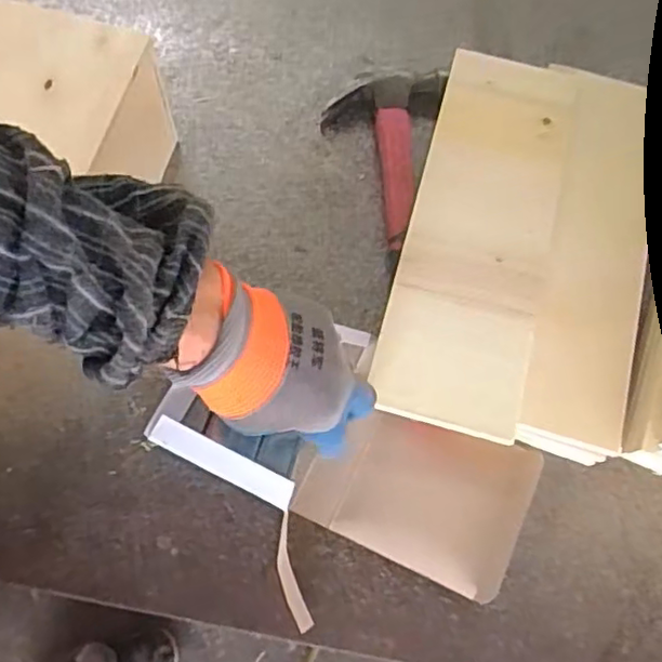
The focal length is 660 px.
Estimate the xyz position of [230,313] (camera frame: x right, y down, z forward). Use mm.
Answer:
(-57, -10, 378)

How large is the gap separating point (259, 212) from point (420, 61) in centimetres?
24.2

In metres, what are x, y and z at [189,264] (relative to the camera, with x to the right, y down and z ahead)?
(-0.073, -0.035, 0.343)

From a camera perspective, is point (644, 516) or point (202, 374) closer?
point (202, 374)

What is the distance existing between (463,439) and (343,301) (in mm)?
150

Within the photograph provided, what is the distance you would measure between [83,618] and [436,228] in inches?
40.60

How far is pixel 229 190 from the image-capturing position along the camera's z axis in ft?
1.922

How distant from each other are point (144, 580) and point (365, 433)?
195mm

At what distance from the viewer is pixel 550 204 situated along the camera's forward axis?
0.556m

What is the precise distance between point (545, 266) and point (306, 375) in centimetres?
24.7

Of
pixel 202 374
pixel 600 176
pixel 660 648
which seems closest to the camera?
pixel 202 374

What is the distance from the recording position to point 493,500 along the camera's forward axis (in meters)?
0.490

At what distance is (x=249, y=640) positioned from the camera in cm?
119.8

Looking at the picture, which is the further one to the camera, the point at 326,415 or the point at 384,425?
the point at 384,425

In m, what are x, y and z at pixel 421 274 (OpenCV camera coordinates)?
(0.072, -0.046, 0.529)

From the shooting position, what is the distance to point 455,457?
500 mm

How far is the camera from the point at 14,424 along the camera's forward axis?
1.678 ft

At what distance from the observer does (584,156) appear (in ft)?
1.878

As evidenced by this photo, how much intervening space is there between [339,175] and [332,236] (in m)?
0.064

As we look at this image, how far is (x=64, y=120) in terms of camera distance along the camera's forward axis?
46.2cm

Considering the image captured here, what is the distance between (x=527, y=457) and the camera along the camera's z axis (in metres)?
0.502

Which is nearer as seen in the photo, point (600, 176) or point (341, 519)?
point (341, 519)

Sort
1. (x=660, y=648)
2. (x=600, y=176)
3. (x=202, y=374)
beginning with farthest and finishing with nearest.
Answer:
(x=600, y=176)
(x=660, y=648)
(x=202, y=374)
